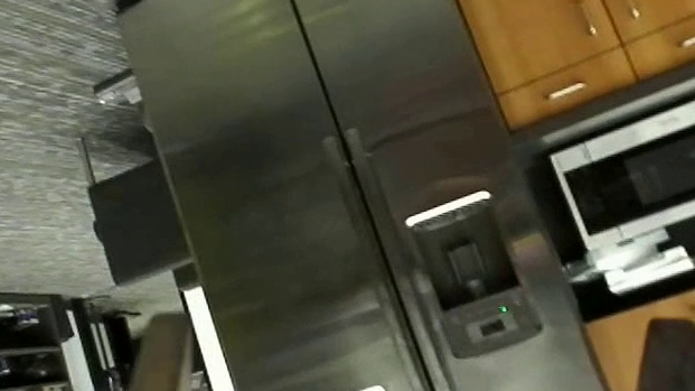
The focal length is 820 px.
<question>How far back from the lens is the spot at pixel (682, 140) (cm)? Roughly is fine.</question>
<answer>I'd estimate 242 centimetres.</answer>
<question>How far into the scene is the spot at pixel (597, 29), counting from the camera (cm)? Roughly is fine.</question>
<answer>The depth is 235 centimetres.</answer>
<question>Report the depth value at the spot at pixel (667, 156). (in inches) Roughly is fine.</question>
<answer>It's 95 inches away.</answer>
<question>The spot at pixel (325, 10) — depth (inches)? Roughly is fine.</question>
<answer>Depth: 95 inches.</answer>
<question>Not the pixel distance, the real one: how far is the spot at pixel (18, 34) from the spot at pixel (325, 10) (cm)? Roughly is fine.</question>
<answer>They're about 88 centimetres apart.</answer>
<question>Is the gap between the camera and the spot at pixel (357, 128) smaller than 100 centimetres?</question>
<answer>No.</answer>
